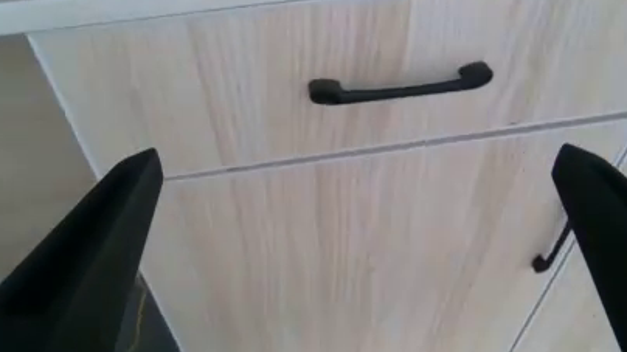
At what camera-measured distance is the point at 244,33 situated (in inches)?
12.13

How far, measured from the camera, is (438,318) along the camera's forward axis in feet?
2.350

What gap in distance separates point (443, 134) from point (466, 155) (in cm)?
4.6

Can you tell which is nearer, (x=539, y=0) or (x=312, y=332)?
(x=539, y=0)

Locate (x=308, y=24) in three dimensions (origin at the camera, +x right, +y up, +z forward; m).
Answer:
(-0.003, 0.094, 0.313)

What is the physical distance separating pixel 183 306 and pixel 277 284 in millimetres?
103

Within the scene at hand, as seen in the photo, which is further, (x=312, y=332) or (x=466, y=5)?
(x=312, y=332)

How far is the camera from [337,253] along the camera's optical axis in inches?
21.35

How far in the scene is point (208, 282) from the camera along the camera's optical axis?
0.528m

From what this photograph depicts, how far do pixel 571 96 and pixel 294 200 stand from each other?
0.255 metres

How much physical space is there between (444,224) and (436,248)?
0.167 feet

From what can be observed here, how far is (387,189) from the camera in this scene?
1.539 feet

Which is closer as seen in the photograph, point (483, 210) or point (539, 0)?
point (539, 0)

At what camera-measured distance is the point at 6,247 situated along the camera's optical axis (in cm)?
107.8

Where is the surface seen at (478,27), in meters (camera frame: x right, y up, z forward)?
(0.113, 0.102, 0.344)

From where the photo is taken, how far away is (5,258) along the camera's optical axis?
1103 mm

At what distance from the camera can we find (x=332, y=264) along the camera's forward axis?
557mm

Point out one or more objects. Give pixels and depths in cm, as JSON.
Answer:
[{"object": "black handle", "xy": [399, 92], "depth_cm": 35.9}]
